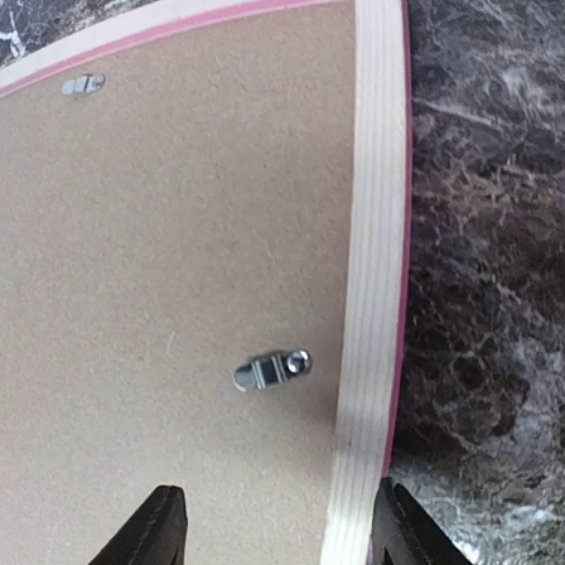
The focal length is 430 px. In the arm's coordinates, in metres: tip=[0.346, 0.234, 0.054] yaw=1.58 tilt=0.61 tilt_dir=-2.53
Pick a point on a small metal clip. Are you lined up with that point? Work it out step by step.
Small metal clip: pixel (270, 368)
Where the gripper would land, going straight down: (318, 462)
Error right in the picture ≈ -0.015 m
Error up in the picture ≈ 0.029 m
Picture right, in the arm's axes = (cos(yaw), sin(yaw)) = (cos(1.58), sin(1.58)) = (-0.009, 1.000)
Picture up, in the arm's axes = (-sin(yaw), cos(yaw)) = (-1.000, -0.009)
Move = error right * picture right + error up * picture up = -0.015 * (-0.009, 1.000) + 0.029 * (-1.000, -0.009) = (-0.029, -0.015) m
Goal = tip + move = (0.346, 0.234) + (-0.029, -0.015) = (0.317, 0.219) m
Distance to move = sqrt((-0.029)^2 + (-0.015)^2) = 0.033 m
Lined up (within 0.02 m)? 0.033 >= 0.02, so no
